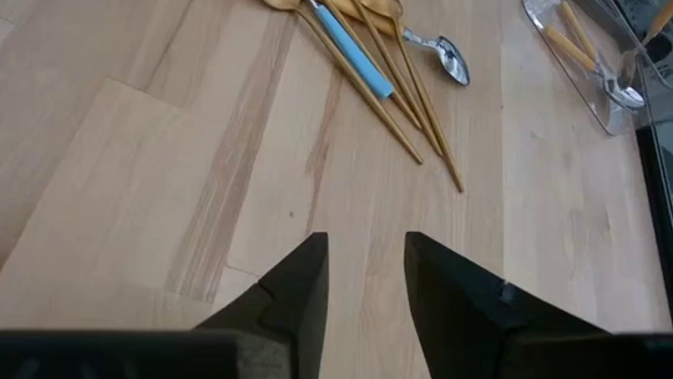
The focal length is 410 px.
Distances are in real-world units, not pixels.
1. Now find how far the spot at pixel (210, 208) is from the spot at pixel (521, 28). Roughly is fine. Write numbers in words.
forty-six centimetres
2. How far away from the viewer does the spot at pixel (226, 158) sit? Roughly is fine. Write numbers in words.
twenty-four centimetres
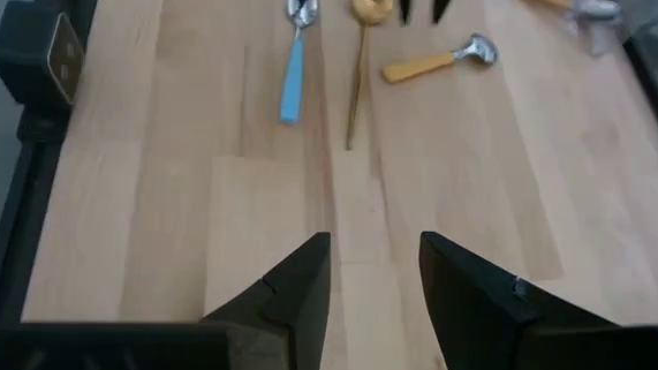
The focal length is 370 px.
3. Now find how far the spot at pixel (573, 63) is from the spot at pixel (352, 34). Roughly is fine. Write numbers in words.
thirty-five centimetres
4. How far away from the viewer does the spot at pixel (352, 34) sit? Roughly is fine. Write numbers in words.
thirty-seven centimetres
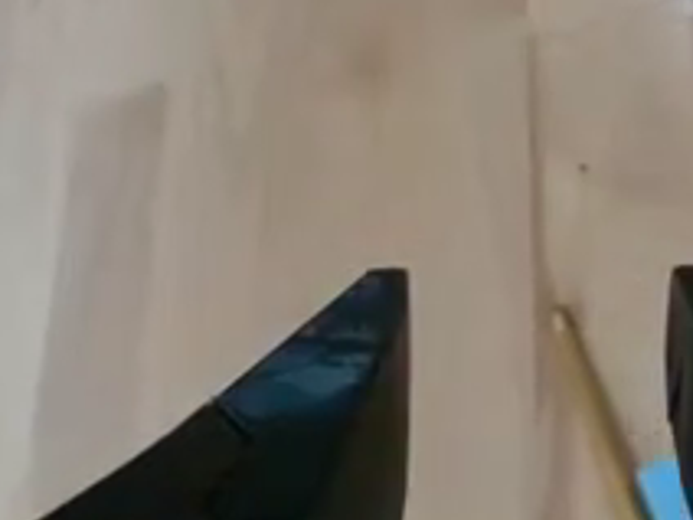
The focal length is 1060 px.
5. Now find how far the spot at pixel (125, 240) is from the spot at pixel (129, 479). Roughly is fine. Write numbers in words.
thirty centimetres
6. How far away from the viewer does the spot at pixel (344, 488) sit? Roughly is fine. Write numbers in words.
seven centimetres
